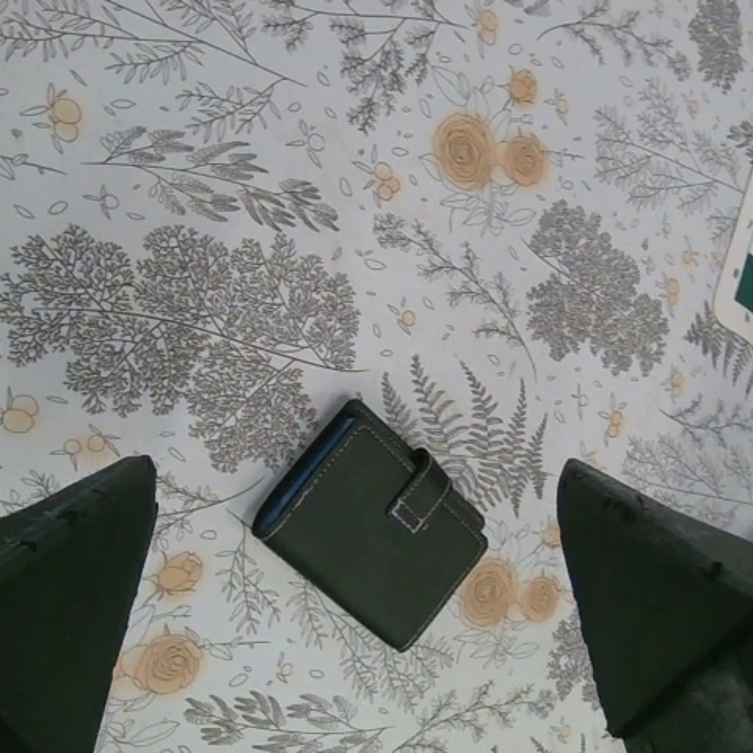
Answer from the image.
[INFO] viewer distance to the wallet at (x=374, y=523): 31.2 centimeters
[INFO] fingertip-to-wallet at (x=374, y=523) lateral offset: 0.9 centimeters right
